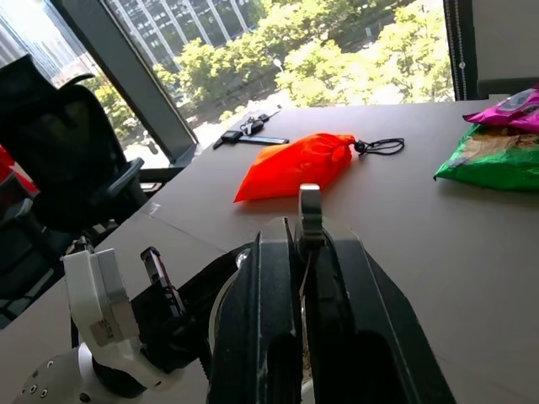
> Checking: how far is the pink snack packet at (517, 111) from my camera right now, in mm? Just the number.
383
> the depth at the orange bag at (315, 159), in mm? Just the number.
483
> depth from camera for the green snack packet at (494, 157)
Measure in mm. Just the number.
360
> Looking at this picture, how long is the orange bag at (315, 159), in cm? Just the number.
17.8
